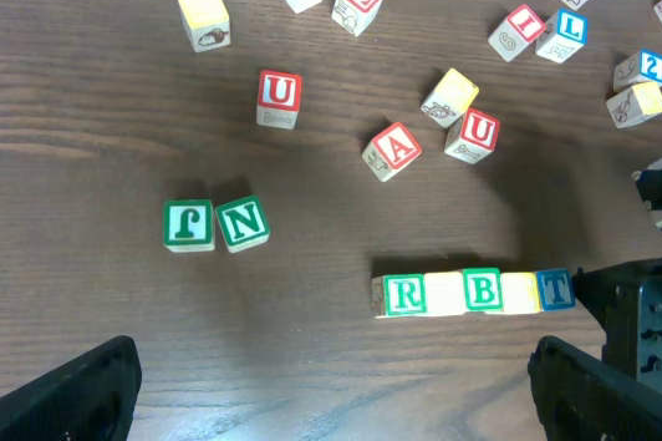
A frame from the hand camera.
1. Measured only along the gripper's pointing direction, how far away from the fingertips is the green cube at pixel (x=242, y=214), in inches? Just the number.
6.8
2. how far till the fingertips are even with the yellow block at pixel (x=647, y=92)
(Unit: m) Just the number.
0.305
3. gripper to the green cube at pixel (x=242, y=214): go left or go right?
left
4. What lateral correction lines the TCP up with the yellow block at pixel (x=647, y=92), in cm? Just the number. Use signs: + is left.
-28.6
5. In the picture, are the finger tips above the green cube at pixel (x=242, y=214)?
no
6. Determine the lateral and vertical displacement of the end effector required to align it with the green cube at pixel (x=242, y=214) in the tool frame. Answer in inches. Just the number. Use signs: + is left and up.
[2.3, -1.8]
